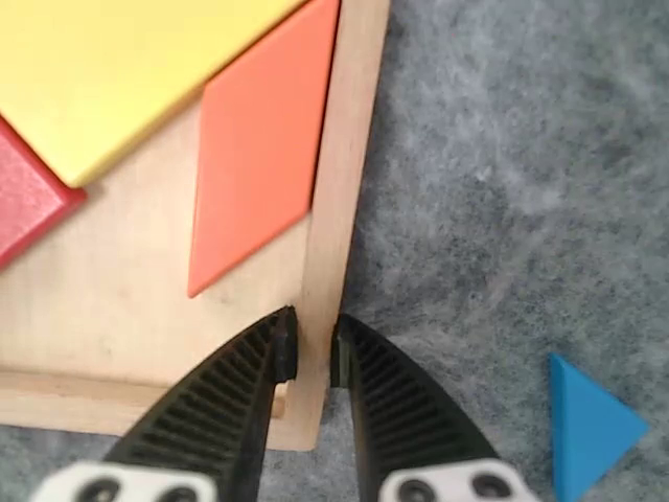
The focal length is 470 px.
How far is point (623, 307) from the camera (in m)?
0.13
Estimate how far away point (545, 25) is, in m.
0.11
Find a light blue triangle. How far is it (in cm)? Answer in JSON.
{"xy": [587, 429], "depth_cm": 13.1}
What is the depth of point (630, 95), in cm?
11.3
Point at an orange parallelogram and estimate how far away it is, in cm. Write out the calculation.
Position in the image: (258, 173)
Endpoints: (200, 138), (317, 156)
Apparent size = √((317 - 200)² + (156 - 138)²) = 118 px
True size ≈ 2.6 cm
Depth = focal length × true size / apparent size = 470 × 2.6 / 118 = 10.4 cm
